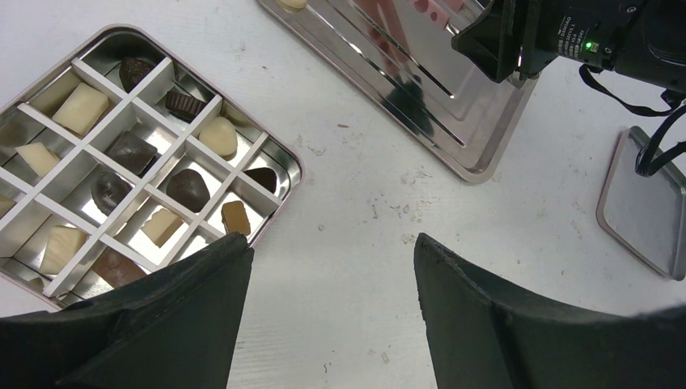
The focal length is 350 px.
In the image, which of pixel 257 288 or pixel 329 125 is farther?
pixel 329 125

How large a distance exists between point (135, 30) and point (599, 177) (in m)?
0.597

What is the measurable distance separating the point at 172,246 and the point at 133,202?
0.041 metres

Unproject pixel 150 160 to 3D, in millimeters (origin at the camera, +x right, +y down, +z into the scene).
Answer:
(-149, -30, 271)

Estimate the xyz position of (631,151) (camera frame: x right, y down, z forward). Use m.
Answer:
(0.454, -0.075, 0.541)

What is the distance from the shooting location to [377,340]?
1.136ft

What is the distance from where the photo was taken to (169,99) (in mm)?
285

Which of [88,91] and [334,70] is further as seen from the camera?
[334,70]

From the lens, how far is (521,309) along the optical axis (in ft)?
0.230

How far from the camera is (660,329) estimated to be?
0.124 ft

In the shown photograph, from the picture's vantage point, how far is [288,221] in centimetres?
33.2

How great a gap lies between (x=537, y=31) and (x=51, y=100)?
369 millimetres

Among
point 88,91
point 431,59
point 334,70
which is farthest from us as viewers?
point 431,59

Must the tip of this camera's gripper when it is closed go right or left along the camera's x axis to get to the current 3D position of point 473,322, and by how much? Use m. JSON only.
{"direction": "right", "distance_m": 0.036}

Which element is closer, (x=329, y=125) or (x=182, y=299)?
(x=182, y=299)

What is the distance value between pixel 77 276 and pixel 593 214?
23.55 inches

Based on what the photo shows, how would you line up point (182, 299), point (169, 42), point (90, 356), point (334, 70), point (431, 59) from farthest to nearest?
point (431, 59), point (334, 70), point (169, 42), point (182, 299), point (90, 356)

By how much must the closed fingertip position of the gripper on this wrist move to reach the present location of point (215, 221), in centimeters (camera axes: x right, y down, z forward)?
(-9.9, 0.2, 14.0)

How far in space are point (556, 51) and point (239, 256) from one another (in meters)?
0.298

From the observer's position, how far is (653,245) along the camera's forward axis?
527 millimetres

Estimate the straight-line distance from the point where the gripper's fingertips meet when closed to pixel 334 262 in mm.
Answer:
198

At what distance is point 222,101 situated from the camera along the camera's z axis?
27.9cm

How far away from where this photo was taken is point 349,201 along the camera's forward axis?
359mm

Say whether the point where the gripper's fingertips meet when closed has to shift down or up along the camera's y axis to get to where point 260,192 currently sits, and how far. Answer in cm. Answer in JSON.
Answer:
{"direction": "up", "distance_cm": 2.2}

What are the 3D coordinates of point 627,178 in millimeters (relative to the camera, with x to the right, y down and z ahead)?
(437, -31, 527)

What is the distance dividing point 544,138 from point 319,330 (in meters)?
0.397

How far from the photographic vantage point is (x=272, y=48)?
0.354 metres
